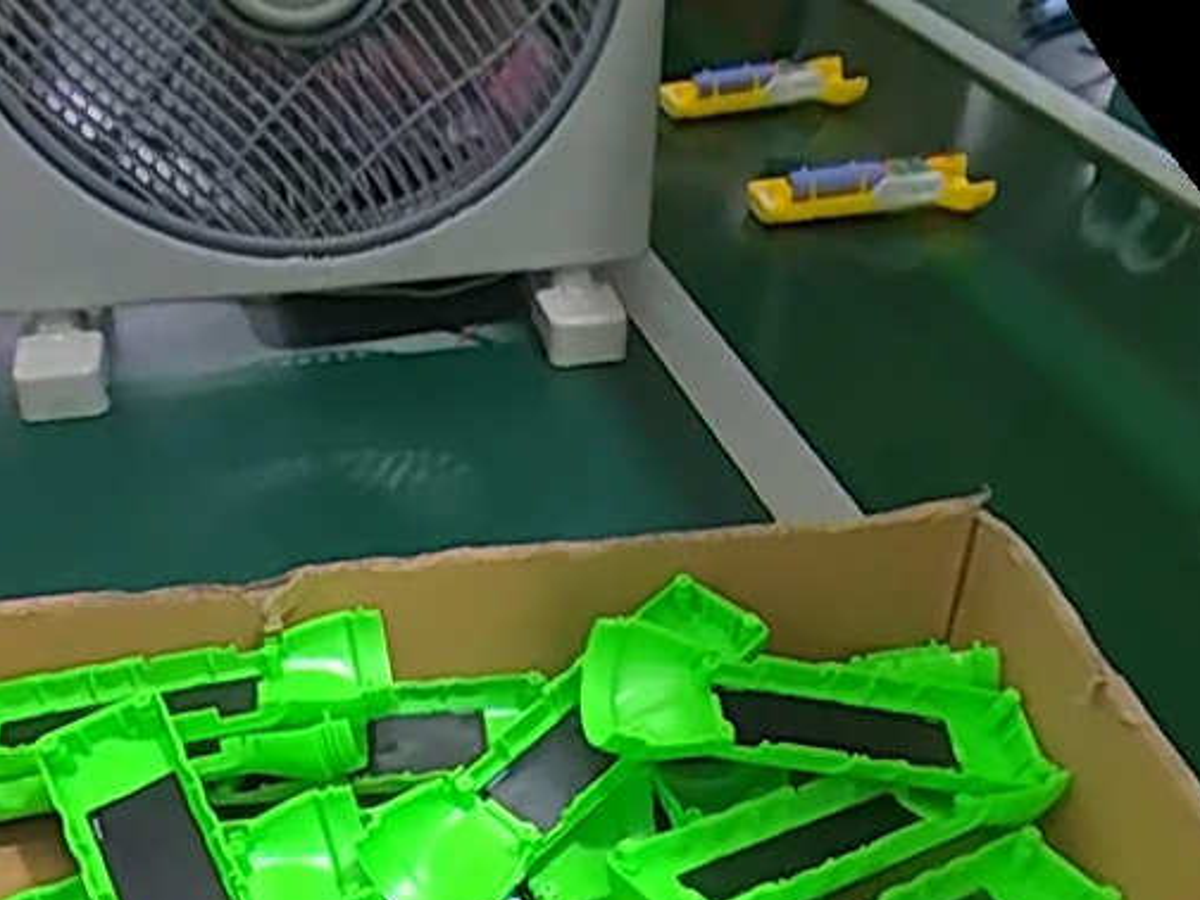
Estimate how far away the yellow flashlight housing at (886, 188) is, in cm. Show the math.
Opposite edges: (747, 201), (996, 183)
Physical size ≈ 17.5 cm
Size in pixels = √((996 - 747)² + (201 - 183)²) = 250 px
Focal length ≈ 1330 px
Depth = focal length · physical size / size in pixels = 1330 · 17.5 / 250 = 93.1 cm
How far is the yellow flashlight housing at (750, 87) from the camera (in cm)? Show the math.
Opposite edges: (657, 98), (868, 78)
Physical size ≈ 17.4 cm
Size in pixels = √((868 - 657)² + (98 - 78)²) = 212 px
Depth = focal length · physical size / size in pixels = 1330 · 17.4 / 212 = 109.2 cm
